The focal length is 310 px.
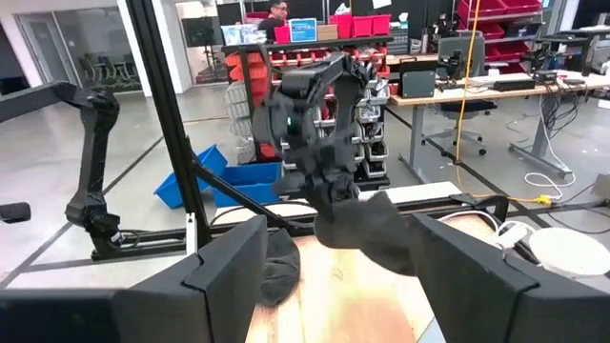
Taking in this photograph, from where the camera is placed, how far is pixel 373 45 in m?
2.23

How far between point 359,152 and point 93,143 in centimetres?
204.3

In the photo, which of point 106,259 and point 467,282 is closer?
point 467,282

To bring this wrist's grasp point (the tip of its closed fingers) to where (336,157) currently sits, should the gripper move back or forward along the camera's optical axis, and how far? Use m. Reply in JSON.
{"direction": "forward", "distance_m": 0.404}

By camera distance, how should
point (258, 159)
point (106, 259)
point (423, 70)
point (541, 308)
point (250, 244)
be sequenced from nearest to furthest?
point (541, 308)
point (250, 244)
point (106, 259)
point (423, 70)
point (258, 159)

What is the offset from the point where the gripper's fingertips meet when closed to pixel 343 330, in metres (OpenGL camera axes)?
(0.056, -0.261, -0.434)

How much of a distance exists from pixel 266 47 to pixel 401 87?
41.98 inches

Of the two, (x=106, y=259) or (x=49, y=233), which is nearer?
(x=106, y=259)

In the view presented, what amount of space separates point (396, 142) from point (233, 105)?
190.1 centimetres

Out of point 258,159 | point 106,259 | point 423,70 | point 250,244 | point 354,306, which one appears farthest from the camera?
point 258,159

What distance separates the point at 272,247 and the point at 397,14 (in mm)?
4923

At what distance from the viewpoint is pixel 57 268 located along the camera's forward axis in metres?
2.06

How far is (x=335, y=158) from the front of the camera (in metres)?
0.51

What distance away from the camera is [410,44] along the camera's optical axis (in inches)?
183.44

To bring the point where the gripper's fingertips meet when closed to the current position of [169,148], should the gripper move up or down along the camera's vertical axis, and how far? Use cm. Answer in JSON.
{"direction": "up", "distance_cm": 7.4}

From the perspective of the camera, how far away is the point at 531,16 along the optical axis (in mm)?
4406

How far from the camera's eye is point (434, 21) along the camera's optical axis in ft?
14.84

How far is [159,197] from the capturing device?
2755mm

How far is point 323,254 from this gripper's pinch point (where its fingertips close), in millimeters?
640

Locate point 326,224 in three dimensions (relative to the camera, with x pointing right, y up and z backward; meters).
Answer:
(0.035, -0.087, -0.527)

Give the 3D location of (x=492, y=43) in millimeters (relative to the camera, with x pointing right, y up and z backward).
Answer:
(2802, 1959, -4567)

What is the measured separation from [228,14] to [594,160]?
4.40 meters

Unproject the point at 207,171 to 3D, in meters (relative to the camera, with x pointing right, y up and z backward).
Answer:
(-0.232, 0.003, -0.719)

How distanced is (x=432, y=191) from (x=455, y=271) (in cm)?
92.7

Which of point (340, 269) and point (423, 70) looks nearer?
point (340, 269)

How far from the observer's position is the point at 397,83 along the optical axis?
2423mm

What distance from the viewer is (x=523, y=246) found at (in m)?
0.67
